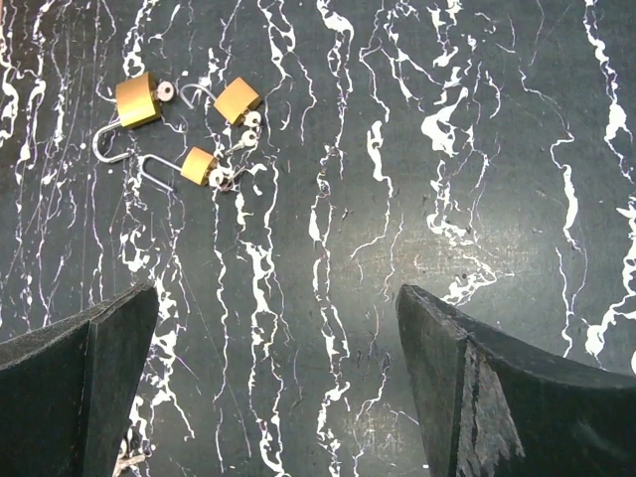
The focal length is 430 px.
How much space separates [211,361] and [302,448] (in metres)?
0.109

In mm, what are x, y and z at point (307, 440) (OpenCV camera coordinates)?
(-9, 167, 352)

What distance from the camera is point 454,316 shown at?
11.2 centimetres

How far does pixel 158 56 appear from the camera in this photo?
0.439 meters

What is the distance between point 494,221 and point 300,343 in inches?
7.27

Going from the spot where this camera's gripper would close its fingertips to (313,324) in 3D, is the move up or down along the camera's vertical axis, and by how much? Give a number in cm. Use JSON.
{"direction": "down", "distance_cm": 5.4}

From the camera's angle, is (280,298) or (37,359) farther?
(280,298)

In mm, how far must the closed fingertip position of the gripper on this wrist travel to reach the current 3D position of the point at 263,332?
236

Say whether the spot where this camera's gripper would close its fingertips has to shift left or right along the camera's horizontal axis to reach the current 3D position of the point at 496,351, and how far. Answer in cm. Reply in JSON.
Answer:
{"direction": "right", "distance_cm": 5.1}

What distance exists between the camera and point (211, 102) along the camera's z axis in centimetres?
41.6

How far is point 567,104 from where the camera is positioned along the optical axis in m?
0.340

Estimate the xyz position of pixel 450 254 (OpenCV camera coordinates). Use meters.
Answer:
(0.104, 0.013, 0.346)

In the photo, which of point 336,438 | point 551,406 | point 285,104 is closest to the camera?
point 551,406

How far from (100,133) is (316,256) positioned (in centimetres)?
26.3

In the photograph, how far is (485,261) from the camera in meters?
0.339

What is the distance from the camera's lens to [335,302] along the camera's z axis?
1.188 feet

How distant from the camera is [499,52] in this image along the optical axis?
0.358 m

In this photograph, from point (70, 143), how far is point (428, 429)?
0.474 metres

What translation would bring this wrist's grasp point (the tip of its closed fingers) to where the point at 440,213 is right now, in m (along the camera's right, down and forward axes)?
(0.114, -0.039, 0.203)

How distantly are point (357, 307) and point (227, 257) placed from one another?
0.414ft

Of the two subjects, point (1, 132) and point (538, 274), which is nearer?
point (538, 274)

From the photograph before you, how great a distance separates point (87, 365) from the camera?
0.097 metres

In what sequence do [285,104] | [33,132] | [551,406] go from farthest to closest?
[33,132] > [285,104] > [551,406]

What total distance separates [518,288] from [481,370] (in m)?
0.273

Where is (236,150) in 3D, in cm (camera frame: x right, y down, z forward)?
(-7.7, -8.2, 40.3)

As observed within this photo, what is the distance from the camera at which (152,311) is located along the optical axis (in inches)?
5.71

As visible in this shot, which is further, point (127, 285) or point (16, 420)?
point (127, 285)
